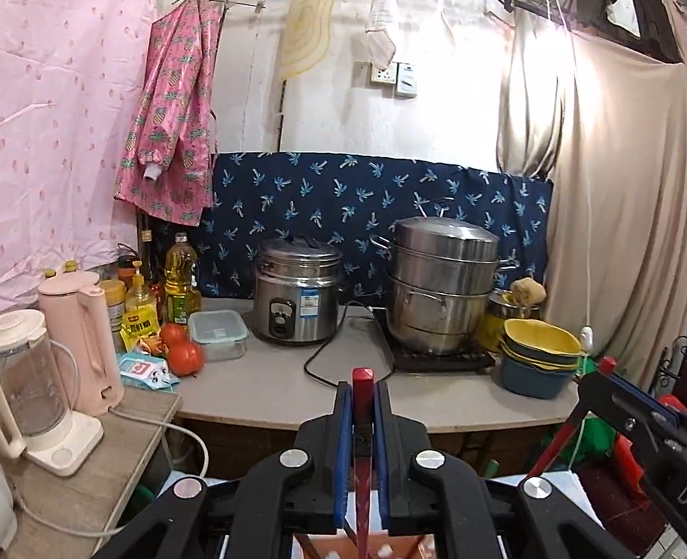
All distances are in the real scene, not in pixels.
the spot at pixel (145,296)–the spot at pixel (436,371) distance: 773 millimetres
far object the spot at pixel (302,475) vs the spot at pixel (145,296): the spot at pixel (145,296)
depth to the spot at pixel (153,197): 944 millimetres
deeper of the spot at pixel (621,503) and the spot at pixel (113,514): the spot at pixel (621,503)
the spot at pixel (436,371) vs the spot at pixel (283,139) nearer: the spot at pixel (436,371)
